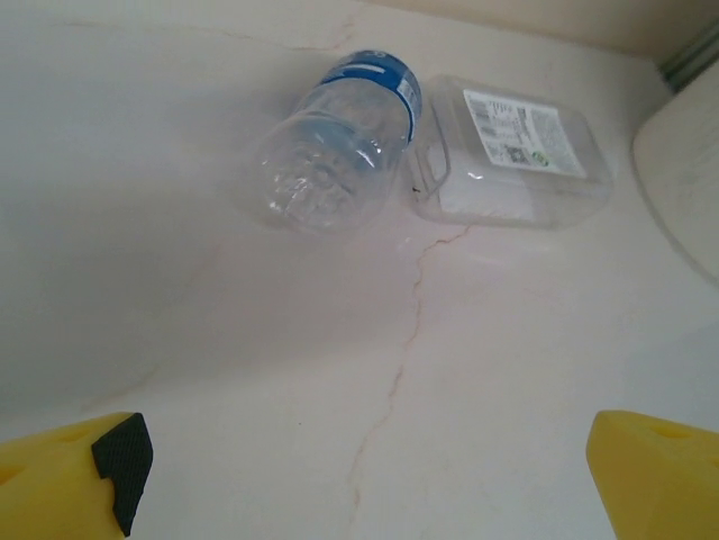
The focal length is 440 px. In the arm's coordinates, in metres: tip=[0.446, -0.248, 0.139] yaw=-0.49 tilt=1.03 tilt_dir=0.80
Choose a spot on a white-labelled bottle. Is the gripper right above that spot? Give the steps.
White-labelled bottle: pixel (511, 158)
Going straight down, the gripper lands at: (253, 476)
Error right in the picture ≈ 0.124 m
Error up in the picture ≈ 0.175 m
Picture right, in the arm's axes = (cos(yaw), sin(yaw)) = (cos(-0.49), sin(-0.49)) = (0.882, -0.471)
Picture up, in the arm's axes = (-sin(yaw), cos(yaw)) = (0.471, 0.882)
Move = error right × picture right + error up × picture up = 0.124 × (0.882, -0.471) + 0.175 × (0.471, 0.882) = (0.192, 0.096) m
Goal = tip + move = (0.446, -0.248) + (0.192, 0.096) = (0.638, -0.152) m
Distance to move = √(0.192² + 0.096²) = 0.215 m
Lined up (within 0.02 m)? 0.215 ≥ 0.02, so no
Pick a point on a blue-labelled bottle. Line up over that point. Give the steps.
Blue-labelled bottle: pixel (338, 147)
Going straight down, the gripper lands at: (253, 476)
Error right in the picture ≈ 0.010 m
Error up in the picture ≈ 0.131 m
Picture right, in the arm's axes = (cos(yaw), sin(yaw)) = (cos(-0.49), sin(-0.49)) = (0.882, -0.471)
Picture up, in the arm's axes = (-sin(yaw), cos(yaw)) = (0.471, 0.882)
Move = error right × picture right + error up × picture up = 0.010 × (0.882, -0.471) + 0.131 × (0.471, 0.882) = (0.071, 0.111) m
Goal = tip + move = (0.446, -0.248) + (0.071, 0.111) = (0.517, -0.137) m
Distance to move = √(0.071² + 0.111²) = 0.132 m
Lined up already (within 0.02 m)? 0.132 ≥ 0.02, so no
